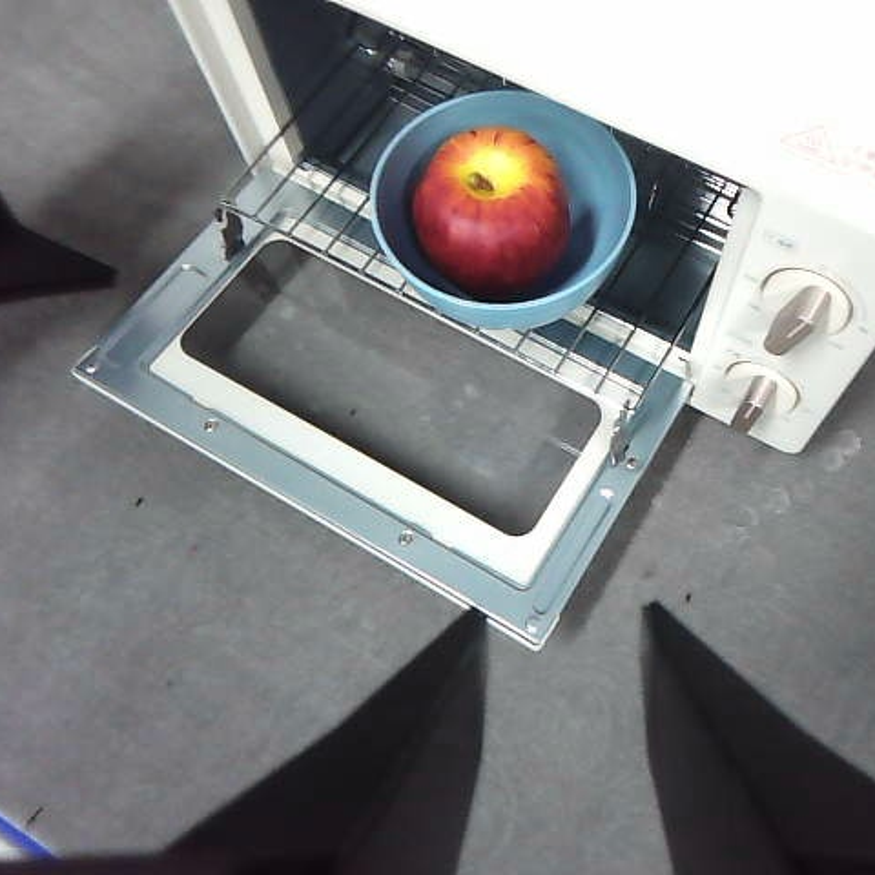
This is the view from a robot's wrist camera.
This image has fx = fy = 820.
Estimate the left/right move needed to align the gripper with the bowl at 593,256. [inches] right by 0.6 in
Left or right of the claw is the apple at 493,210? left
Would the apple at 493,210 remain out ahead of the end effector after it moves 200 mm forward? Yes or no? yes
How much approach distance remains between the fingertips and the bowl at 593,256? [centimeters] about 28.9 cm
